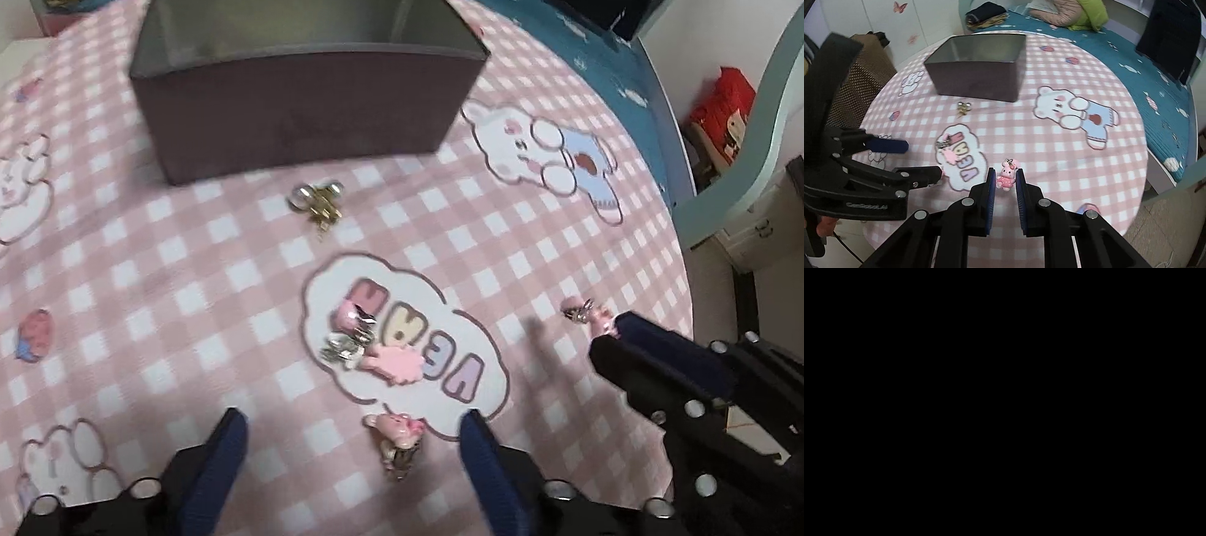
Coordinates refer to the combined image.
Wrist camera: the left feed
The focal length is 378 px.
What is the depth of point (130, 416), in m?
0.125
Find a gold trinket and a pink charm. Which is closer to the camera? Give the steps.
Gold trinket: at (318, 204), depth ≈ 15.9 cm
Pink charm: at (396, 434), depth ≈ 13.3 cm
Comparison: 13.3 < 15.9
Closer: pink charm
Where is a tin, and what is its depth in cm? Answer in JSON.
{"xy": [309, 76], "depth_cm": 11.3}
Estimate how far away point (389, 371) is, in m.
0.142
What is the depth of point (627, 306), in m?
0.181
